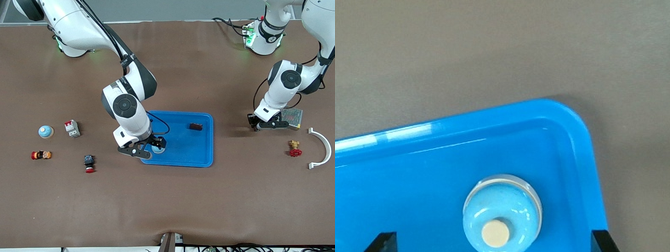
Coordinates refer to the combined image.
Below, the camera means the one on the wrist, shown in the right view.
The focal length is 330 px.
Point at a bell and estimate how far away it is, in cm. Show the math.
Position in the image: (501, 216)
Edge pixels: (462, 216), (542, 216)
Size in the image = 542 − 462 = 80 px
Real size ≈ 6.1 cm
Depth = focal length × real size ÷ size in the image = 330 × 6.1 ÷ 80 = 25.2 cm
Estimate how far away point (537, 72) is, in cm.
26.5
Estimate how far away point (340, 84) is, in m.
0.285
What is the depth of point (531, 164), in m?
0.269
